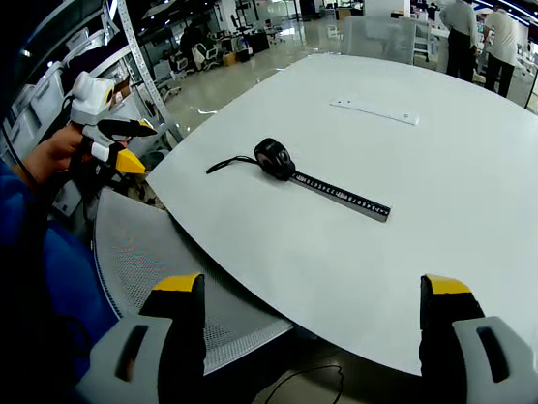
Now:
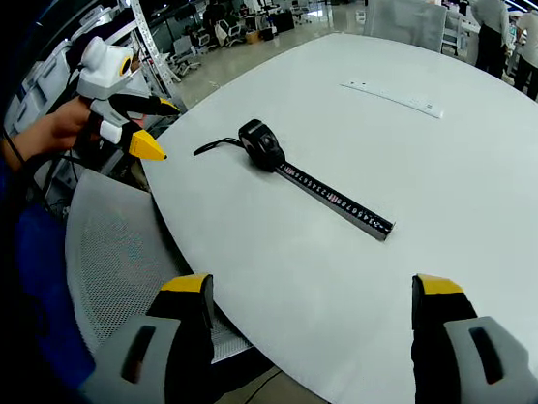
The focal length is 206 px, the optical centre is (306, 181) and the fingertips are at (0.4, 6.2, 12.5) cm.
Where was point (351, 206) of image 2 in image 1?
[356, 199]
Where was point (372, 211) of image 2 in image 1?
[372, 201]
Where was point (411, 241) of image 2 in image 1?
[406, 220]
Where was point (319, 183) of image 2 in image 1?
[328, 185]
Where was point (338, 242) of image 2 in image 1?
[349, 228]
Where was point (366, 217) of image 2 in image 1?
[369, 206]
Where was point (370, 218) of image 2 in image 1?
[372, 206]
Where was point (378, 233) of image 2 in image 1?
[380, 216]
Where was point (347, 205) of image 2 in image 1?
[353, 199]
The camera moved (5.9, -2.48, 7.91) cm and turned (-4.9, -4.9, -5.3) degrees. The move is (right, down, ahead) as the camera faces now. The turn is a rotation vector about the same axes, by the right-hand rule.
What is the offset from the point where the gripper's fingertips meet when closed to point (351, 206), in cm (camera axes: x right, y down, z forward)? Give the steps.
In image 1: (356, 199)
Lens distortion: small
With the camera's turn undone = (356, 199) rotated by (4.9, 4.9, 5.3) degrees = (374, 187)
Disparity in x = 374 - 351 = 23 px
Pixels from centre = 374 - 306 = 68 px
Depth = (focal length * move right - pixels from centre * move ahead) / disparity = (206 * 5.9 - 68 * 7.91) / 23 = (1215.4 - 537.88) / 23 = 677.52 / 23 = 29.5 cm
Right of the camera: about 6.7 cm
Down from the camera: about 3.8 cm
Offset = (right, down, depth) - fingertips = (6.7, 3.8, 29.5) - (0.4, 6.2, 12.5) = (6.3, -2.4, 17.0) cm
If I closed now, would that point be between the fingertips? no
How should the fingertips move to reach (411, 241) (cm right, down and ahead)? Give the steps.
In image 1: (406, 220)
Lens distortion: too large to triangulate
Depth by eye: about 26.2 cm
Right of the camera: about 15.3 cm
Down from the camera: about 8.8 cm
Offset = (right, down, depth) - fingertips = (15.3, 8.8, 26.2) - (0.4, 6.2, 12.5) = (14.9, 2.6, 13.7) cm
If I closed now, would that point be between the fingertips? no
